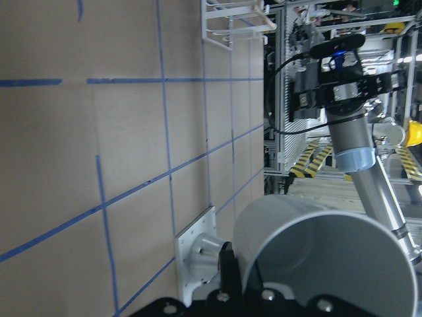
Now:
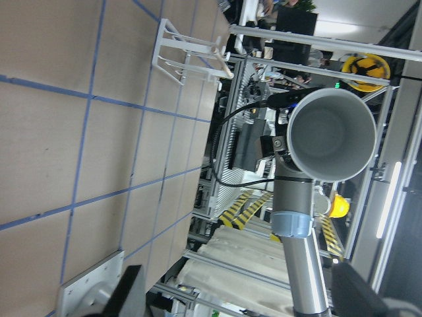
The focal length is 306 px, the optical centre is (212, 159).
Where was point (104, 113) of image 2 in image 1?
[176, 92]
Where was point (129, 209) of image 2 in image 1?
[211, 170]
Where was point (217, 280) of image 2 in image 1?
hidden
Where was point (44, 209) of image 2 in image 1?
[152, 176]
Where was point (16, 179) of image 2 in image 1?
[130, 155]
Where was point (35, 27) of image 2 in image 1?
[116, 34]
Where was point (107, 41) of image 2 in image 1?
[166, 29]
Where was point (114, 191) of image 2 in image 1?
[197, 156]
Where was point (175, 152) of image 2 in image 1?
[237, 114]
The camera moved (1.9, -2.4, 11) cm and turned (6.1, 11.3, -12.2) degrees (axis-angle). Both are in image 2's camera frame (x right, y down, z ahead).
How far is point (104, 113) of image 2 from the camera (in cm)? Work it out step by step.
In image 1: (176, 92)
Lens distortion: small
With the camera's turn undone = (176, 92) rotated by (-6.1, -11.3, 12.2) degrees = (126, 111)
Parallax in x = 126 − 104 = 22 px
Pixels from centre = 126 − 212 = -86 px
Depth = (focal length × move right − pixels from centre × move ahead) / parallax = (306 × 1.9 − (-86) × 11) / 22 = (581.4 − (-946)) / 22 = 1527.4 / 22 = 69.4 cm
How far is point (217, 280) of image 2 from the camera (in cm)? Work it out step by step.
In image 1: hidden, so can't triangulate
Estimated depth ≈ 208.9 cm
